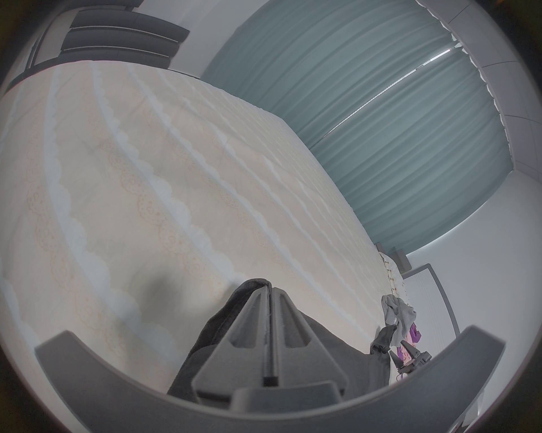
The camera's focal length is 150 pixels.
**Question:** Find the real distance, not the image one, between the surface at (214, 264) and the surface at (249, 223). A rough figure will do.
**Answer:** ~0.07 meters

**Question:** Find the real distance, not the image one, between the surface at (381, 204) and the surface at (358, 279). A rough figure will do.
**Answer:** ~1.34 meters

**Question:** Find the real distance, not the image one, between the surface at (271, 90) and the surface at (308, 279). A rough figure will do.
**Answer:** ~1.69 meters

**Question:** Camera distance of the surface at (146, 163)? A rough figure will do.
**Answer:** ~0.11 meters

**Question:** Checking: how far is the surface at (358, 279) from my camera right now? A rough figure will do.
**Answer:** ~0.37 meters

